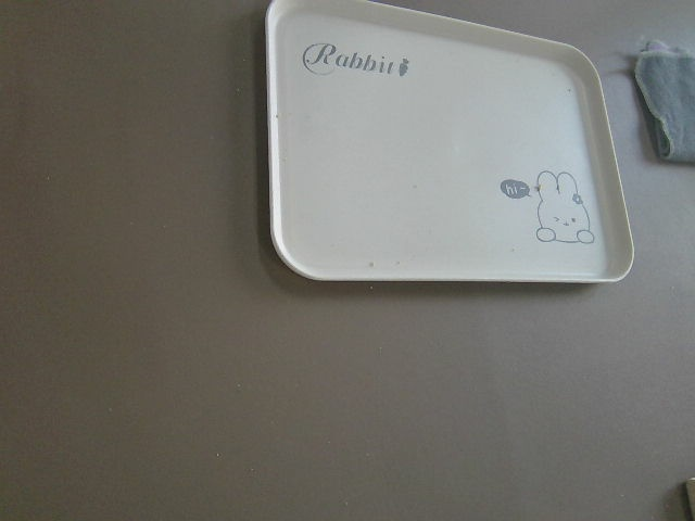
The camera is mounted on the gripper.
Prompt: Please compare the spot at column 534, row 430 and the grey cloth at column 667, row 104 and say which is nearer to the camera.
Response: That's the spot at column 534, row 430.

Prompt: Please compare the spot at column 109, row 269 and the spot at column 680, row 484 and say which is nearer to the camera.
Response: That's the spot at column 109, row 269.

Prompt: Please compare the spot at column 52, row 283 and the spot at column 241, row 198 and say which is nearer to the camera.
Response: That's the spot at column 52, row 283.

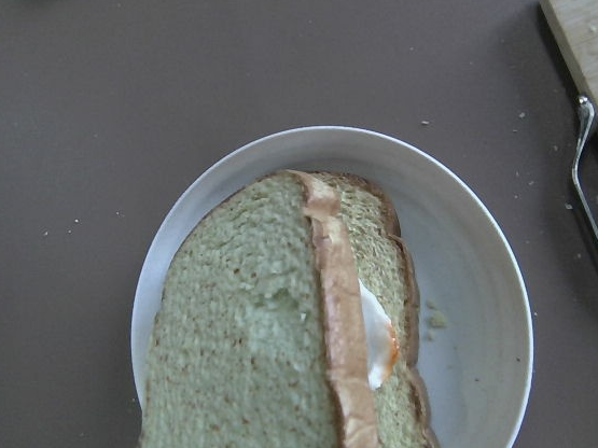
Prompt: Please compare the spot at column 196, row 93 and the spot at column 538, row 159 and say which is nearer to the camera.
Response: That's the spot at column 538, row 159.

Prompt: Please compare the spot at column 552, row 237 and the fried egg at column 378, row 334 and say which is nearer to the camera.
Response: That's the fried egg at column 378, row 334.

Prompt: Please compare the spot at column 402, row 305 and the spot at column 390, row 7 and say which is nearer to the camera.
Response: That's the spot at column 402, row 305.

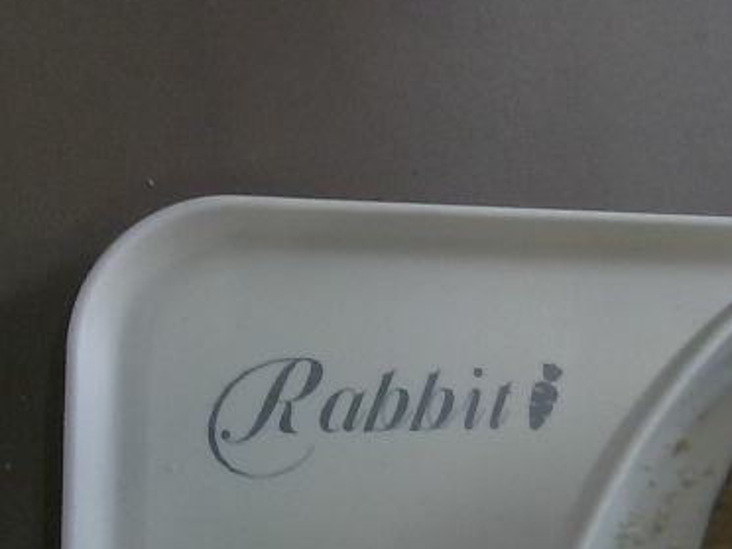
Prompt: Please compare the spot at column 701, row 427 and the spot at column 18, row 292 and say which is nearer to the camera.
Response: That's the spot at column 701, row 427.

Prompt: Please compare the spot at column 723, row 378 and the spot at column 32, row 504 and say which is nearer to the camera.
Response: That's the spot at column 723, row 378.

